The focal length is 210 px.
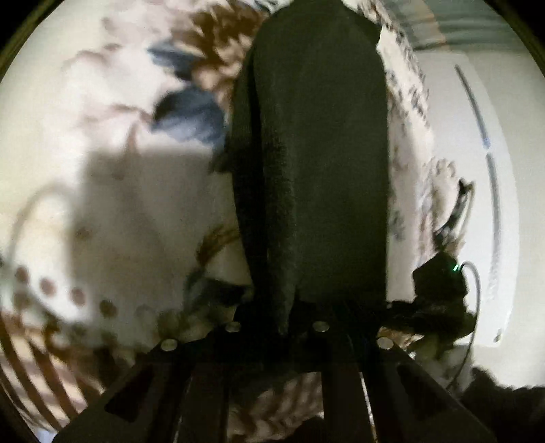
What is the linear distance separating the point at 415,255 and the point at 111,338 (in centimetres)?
53.3

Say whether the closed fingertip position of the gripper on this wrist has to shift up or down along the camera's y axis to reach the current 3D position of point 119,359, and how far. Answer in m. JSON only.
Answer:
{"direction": "down", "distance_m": 0.035}

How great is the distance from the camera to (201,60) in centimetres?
9.1

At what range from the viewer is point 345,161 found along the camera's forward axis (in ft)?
0.553

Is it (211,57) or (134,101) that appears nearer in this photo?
(134,101)

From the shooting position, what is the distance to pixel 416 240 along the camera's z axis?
400mm

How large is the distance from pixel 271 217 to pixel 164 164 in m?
0.065

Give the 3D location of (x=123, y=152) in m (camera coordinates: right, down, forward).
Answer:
(-0.070, -0.036, 0.074)

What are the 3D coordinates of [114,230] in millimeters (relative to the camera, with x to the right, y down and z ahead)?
(-75, 1, 77)

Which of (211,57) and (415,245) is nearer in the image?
(211,57)

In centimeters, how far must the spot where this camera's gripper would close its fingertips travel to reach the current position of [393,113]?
39.9

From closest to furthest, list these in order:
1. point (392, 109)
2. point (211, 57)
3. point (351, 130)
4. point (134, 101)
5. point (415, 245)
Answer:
1. point (134, 101)
2. point (211, 57)
3. point (351, 130)
4. point (392, 109)
5. point (415, 245)

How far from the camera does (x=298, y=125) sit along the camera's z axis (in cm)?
13.5

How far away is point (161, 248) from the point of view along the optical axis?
92 mm

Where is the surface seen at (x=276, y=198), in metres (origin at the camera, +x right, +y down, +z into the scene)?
(0.001, -0.018, 0.116)

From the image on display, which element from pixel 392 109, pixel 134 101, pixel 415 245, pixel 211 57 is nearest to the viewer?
pixel 134 101

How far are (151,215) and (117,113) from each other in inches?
2.20

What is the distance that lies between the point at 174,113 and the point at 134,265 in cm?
8.0

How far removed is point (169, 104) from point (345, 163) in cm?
14.5

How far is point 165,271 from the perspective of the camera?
0.305ft

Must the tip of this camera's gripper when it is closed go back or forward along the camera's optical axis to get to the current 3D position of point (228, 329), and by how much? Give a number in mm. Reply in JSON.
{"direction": "back", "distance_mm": 46}

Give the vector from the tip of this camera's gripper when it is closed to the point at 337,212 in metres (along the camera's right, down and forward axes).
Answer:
(0.052, -0.048, 0.033)

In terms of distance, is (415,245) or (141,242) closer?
(141,242)

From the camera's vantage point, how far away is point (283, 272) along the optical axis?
0.374ft

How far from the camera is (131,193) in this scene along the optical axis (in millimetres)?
81

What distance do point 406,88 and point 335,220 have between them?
1.917 ft

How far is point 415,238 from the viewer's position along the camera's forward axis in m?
0.391
